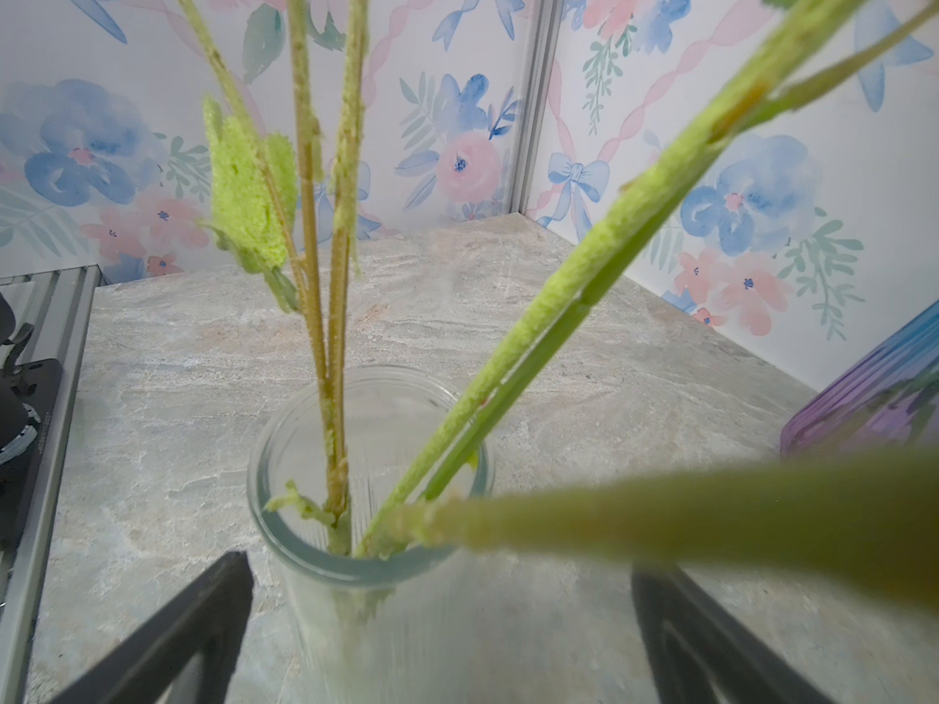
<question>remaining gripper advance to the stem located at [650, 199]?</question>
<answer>0.011m</answer>
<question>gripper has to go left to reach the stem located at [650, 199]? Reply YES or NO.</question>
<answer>NO</answer>
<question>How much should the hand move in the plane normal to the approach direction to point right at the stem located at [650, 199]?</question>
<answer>right: 0.037m, up: 0.077m</answer>
